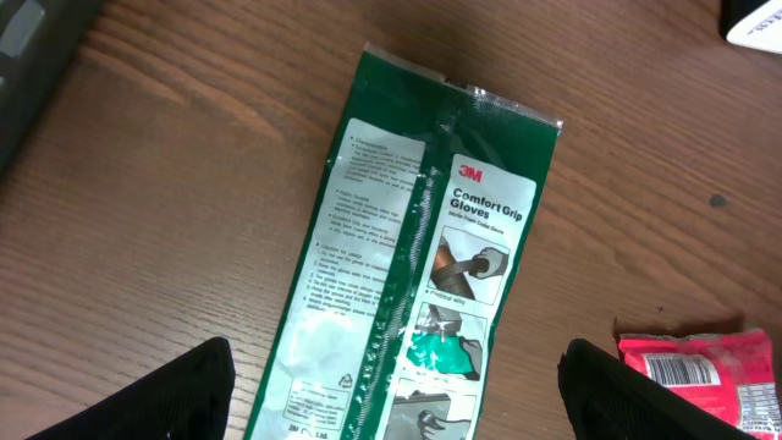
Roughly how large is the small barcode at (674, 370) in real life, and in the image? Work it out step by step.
Physical size ≈ 4.3 cm
Endpoints: (648, 370), (715, 370)
Apparent size = 715 - 648 = 67 px
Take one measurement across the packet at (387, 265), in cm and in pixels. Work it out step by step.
Physical size ≈ 13.3 cm
Endpoints: (305, 241), (505, 300)
Apparent size = √((505 - 305)² + (300 - 241)²) = 209 px
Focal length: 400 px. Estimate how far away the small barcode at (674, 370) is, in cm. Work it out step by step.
Depth = focal length × physical size / apparent size = 400 × 4.3 / 67 = 25.7 cm
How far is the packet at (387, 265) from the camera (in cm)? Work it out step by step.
Depth = focal length × physical size / apparent size = 400 × 13.3 / 209 = 25.5 cm
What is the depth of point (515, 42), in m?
0.28
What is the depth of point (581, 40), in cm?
28.7
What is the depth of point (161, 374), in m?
0.07
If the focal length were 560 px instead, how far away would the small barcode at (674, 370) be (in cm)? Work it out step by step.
Depth = focal length × physical size / apparent size = 560 × 4.3 / 67 = 35.9 cm
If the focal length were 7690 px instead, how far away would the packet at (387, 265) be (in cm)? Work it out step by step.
Depth = focal length × physical size / apparent size = 7690 × 13.3 / 209 = 489.4 cm
